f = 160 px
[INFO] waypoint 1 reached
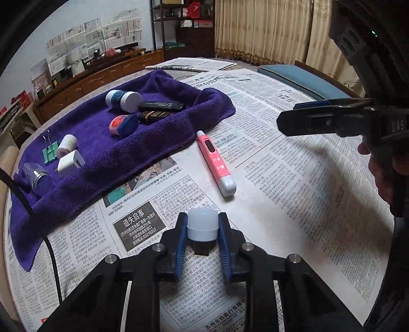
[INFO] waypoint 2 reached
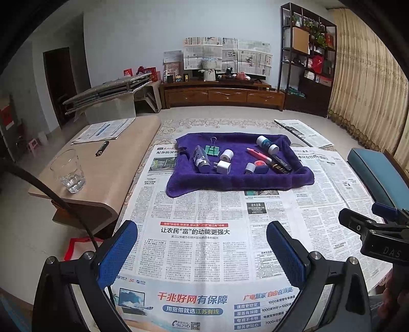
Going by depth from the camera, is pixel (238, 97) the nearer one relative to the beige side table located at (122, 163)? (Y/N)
N
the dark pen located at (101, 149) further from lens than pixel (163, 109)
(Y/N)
N
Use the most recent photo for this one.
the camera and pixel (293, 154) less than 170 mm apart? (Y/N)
N
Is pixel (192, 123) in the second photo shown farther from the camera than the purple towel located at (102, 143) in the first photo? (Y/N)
Y
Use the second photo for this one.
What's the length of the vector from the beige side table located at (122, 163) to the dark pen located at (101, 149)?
124 mm
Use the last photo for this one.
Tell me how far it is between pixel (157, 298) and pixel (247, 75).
2492 mm
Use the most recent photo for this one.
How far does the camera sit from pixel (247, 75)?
1866 mm
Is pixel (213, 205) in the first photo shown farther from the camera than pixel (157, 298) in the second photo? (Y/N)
N
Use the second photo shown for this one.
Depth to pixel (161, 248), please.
263 mm
